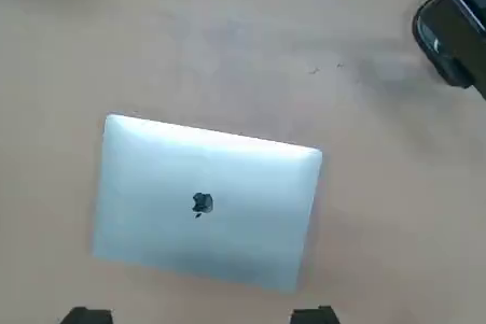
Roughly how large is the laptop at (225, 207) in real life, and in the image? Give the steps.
Real span ~ 30.3 cm
Endpoints: (99, 184), (308, 222)
Span in pixels = sqrt((308 - 99)**2 + (222 - 184)**2) = 212 px
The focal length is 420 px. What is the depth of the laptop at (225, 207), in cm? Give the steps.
Depth = focal length * real span / span in pixels = 420 * 30.3 / 212 = 60.0 cm
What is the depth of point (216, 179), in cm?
58.5
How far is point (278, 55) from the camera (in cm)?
56.2
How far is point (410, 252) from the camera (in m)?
0.599
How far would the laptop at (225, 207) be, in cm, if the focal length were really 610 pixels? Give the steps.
Depth = focal length * real span / span in pixels = 610 * 30.3 / 212 = 87.2 cm
